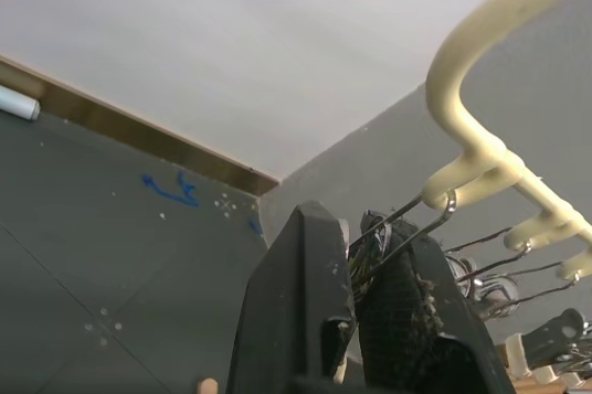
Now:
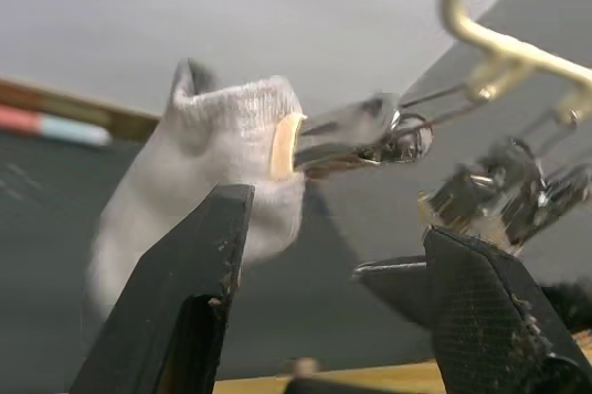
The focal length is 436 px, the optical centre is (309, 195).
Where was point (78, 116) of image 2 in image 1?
[11, 83]
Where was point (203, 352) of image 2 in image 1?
on the gripper
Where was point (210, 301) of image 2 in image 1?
on the gripper
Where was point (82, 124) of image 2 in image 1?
[13, 92]
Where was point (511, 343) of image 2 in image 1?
on the gripper
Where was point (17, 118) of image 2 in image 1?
out of view
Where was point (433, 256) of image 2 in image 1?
on the gripper
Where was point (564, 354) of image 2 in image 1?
on the gripper
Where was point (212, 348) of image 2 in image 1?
on the gripper
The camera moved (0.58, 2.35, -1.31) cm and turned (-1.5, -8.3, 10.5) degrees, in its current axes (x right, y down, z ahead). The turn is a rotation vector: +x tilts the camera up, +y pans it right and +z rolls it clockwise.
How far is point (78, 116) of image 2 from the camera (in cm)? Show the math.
In image 1: (11, 83)
Lens distortion: small
With the camera's turn undone = (11, 83) rotated by (1.5, 8.3, -10.5) degrees = (80, 127)
Disparity in y = 127 - 116 = 11 px
Pixels from centre = 127 - 195 = -68 px
Depth = (focal length * move down - pixels from centre * move ahead) / disparity = (436 * 2.35 - (-68) * (-1.31)) / 11 = (1024.6 - 89.08) / 11 = 935.52 / 11 = 85.0 cm
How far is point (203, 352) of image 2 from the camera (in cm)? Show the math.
In image 1: it moves with the camera, so can't triangulate
Depth by eye ~ 6.5 cm
